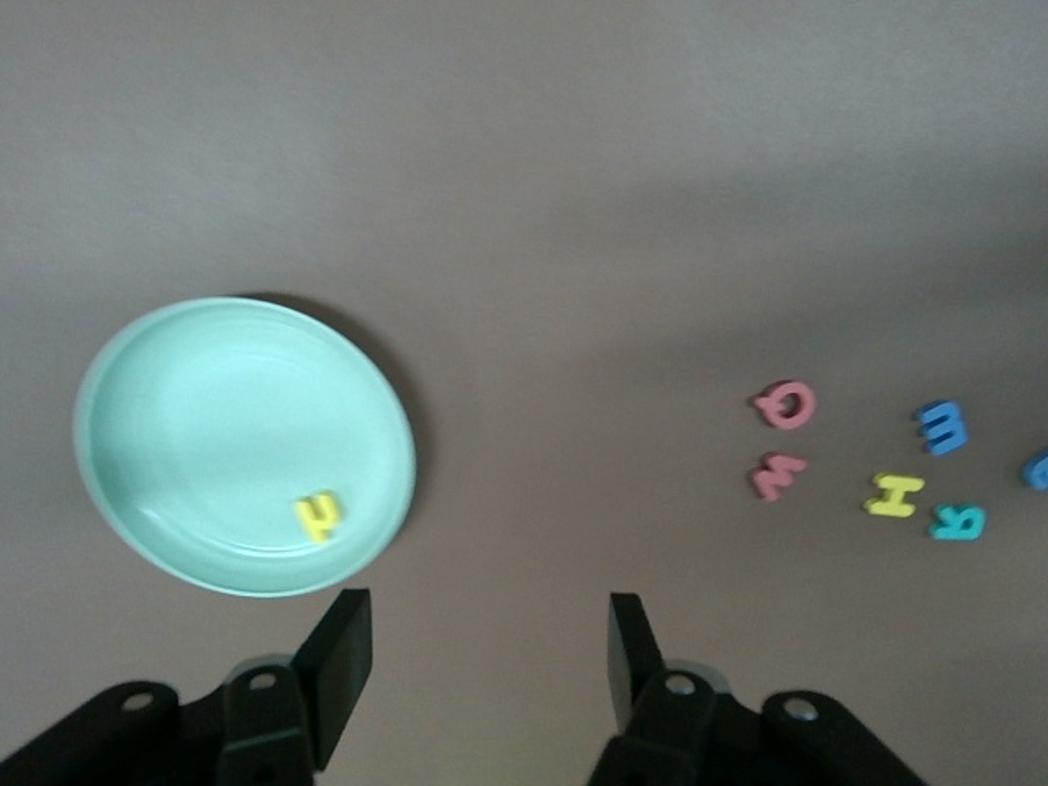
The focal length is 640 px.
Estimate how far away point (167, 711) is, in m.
0.104
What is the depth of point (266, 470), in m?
0.414
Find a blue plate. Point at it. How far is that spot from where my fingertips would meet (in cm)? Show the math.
Where the fingertips would meet: at (489, 639), depth ≈ 16.4 cm
Blue plate: at (246, 449), depth ≈ 40.9 cm
Ahead = object depth - fingertip depth = 40.9 - 16.4 = 24.5 cm
Right of the fingertips ≈ -17.2 cm
Down from the fingertips ≈ -3.0 cm
Straight-line distance = √(ahead² + right² + down²) = √(24.5² + (-17.2)² + (-3.0)²) = 30.1 cm
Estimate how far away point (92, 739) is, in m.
0.095
